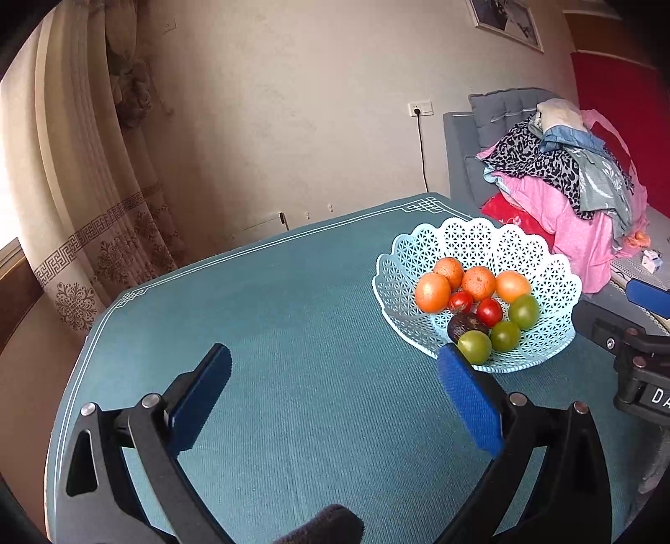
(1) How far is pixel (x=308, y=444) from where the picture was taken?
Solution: 17.5 cm
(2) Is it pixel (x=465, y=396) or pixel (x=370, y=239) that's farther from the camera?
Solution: Pixel (x=370, y=239)
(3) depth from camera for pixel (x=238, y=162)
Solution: 118.4 cm
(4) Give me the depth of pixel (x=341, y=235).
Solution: 45.0 cm
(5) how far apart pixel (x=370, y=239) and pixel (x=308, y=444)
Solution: 32.4 cm
